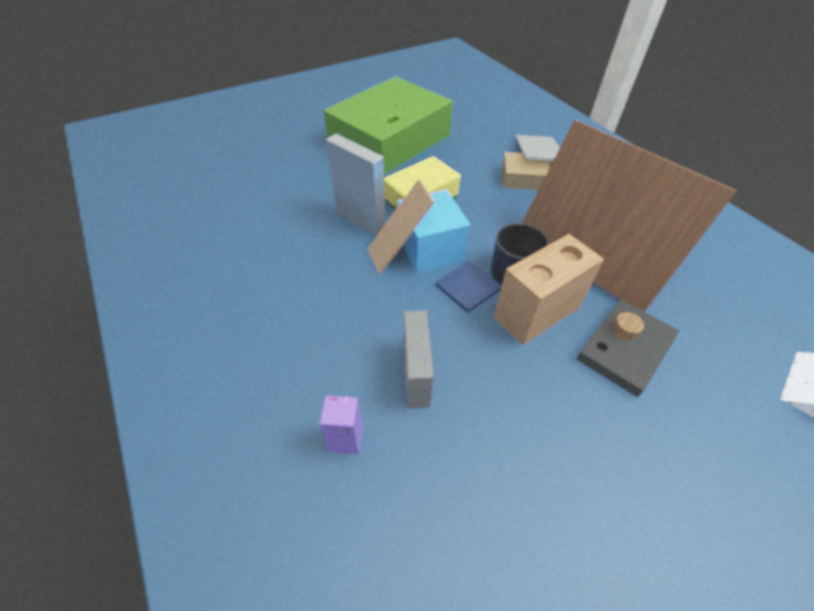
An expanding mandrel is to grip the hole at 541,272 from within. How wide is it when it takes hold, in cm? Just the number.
2

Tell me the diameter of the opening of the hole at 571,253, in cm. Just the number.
2

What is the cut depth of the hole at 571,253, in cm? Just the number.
1

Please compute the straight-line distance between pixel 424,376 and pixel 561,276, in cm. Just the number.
16

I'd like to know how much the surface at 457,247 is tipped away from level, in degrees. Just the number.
90

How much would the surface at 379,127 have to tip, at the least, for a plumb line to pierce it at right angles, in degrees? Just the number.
0

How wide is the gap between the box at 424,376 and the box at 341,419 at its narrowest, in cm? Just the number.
4

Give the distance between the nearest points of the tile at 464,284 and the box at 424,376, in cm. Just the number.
6

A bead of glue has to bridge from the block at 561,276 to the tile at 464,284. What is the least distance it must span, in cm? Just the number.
2

